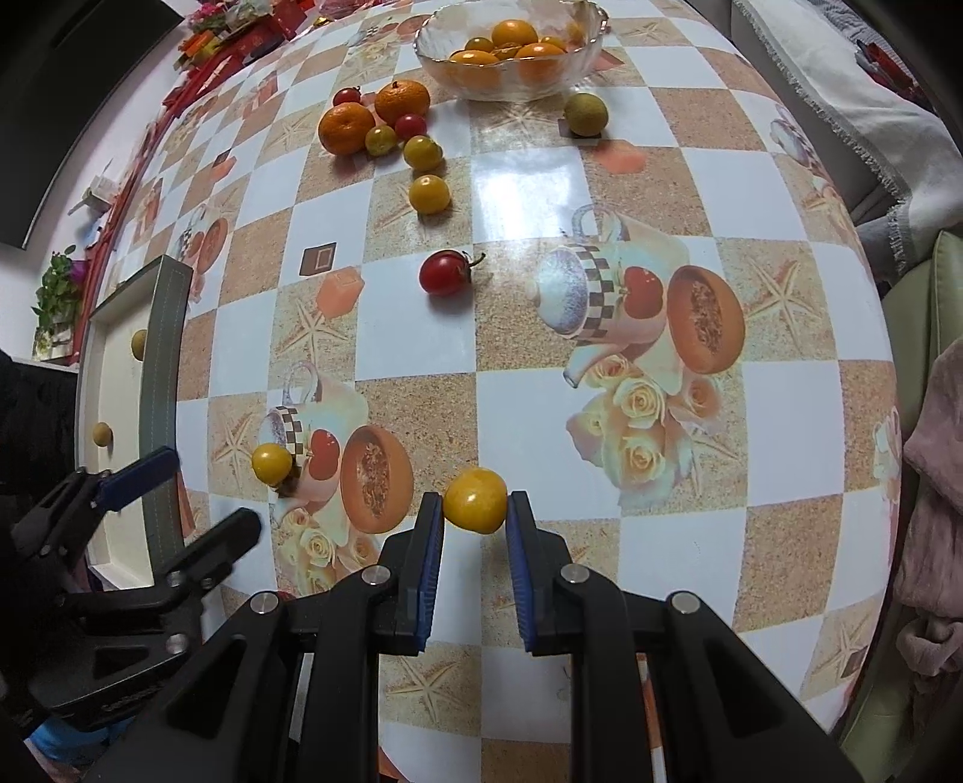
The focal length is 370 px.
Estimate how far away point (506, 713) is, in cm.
14.4
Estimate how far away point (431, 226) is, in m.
0.178
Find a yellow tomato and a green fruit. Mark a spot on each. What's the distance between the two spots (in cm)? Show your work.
Yellow tomato: at (475, 500), depth ~ 10.9 cm
Green fruit: at (587, 113), depth ~ 14.3 cm
Gap in the image plane ~ 19.5 cm
Depth gap = 14.3 - 10.9 = 3.4 cm
Total distance = sqrt(gap in the image plane**2 + depth gap**2) = sqrt(19.5**2 + 3.4**2) = 19.8 cm
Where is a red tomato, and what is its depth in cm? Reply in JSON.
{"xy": [445, 273], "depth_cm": 15.5}
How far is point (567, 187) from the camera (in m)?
0.163
